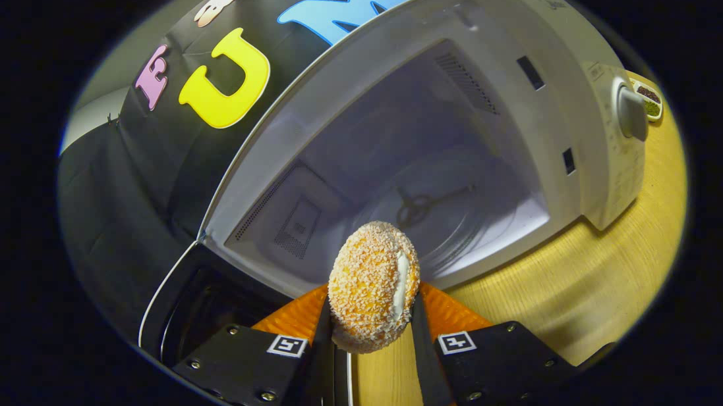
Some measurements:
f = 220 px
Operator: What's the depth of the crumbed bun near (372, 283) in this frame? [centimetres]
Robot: 11.0 cm
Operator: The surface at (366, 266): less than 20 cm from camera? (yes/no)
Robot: yes
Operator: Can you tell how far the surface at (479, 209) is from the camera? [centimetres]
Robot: 19.9 cm
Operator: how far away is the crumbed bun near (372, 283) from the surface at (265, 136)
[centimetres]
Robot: 11.5 cm
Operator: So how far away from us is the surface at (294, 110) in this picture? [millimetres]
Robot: 101 mm
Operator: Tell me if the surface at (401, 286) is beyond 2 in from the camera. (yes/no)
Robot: yes
